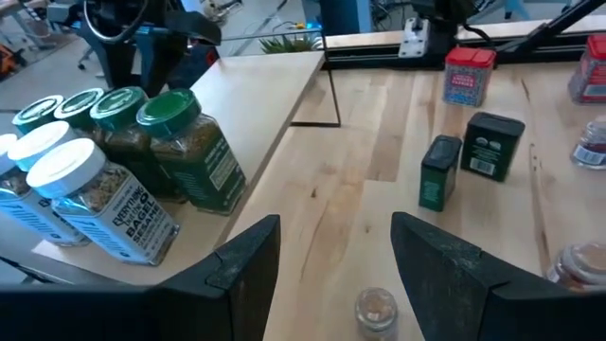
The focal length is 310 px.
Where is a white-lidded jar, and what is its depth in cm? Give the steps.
Pixel: (99, 197)
Opposite edges: (46, 154), (166, 251)
Apparent span = √((166 − 46)² + (251 − 154)²) = 154 px
True span ≈ 11.1 cm
Depth = focal length × true span / apparent span = 310 × 11.1 / 154 = 22.3 cm
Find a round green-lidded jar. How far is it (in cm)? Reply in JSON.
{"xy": [115, 110], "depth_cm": 23.1}
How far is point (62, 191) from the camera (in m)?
0.19
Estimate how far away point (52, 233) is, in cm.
27.4
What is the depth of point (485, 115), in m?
0.39
